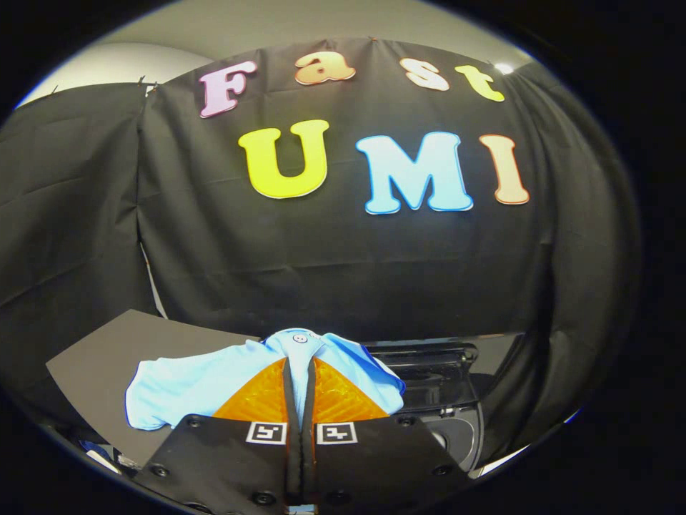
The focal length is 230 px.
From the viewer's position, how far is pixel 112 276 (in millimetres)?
543

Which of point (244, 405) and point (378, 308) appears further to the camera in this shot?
point (378, 308)

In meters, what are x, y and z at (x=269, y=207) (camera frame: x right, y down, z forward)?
(-0.251, -0.206, 0.775)

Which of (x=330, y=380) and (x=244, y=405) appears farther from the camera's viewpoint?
(x=330, y=380)

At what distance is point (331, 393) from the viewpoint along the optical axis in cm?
9.1

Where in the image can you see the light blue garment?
(183, 386)

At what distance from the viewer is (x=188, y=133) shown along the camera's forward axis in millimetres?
645

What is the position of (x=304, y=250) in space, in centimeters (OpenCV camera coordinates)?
(-13.2, -2.8, 80.8)

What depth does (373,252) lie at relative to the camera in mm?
778

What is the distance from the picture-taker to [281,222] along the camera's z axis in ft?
2.587

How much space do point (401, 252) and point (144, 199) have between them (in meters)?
0.991

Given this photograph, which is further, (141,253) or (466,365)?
(141,253)

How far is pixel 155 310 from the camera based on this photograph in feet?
2.349

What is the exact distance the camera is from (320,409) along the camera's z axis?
0.078 m

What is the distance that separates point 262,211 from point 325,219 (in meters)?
0.227

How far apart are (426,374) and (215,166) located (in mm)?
927

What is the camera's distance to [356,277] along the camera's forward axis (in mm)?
809

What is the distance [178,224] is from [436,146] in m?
0.969
